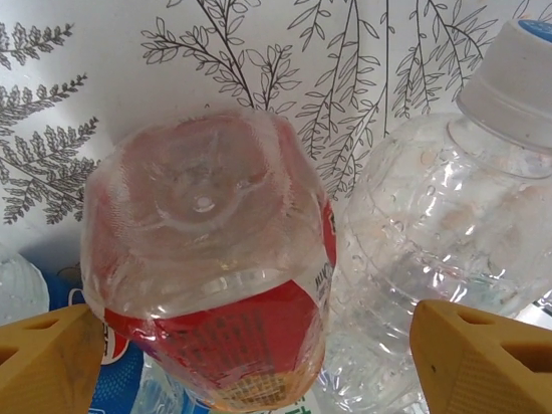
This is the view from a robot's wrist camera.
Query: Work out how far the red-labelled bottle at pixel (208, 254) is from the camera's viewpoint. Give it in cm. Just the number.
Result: 8.1
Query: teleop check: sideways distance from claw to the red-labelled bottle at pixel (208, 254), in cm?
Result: left by 1.0
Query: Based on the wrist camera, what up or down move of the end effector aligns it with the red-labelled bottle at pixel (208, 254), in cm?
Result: up by 2.2
